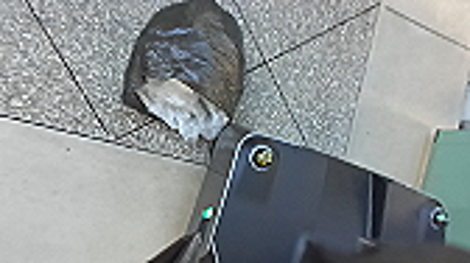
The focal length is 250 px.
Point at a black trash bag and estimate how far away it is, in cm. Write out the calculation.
Location: (183, 76)
Edges: (141, 37), (239, 91)
Size in pixels = sqrt((239 - 141)^2 + (91 - 37)^2) = 112 px
Actual size: about 29.1 cm
Distance from the camera = focal length * actual size / size in pixels = 250 * 29.1 / 112 = 65.0 cm
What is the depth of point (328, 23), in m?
1.001
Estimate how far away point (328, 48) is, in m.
0.958
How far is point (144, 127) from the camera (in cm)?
80.3
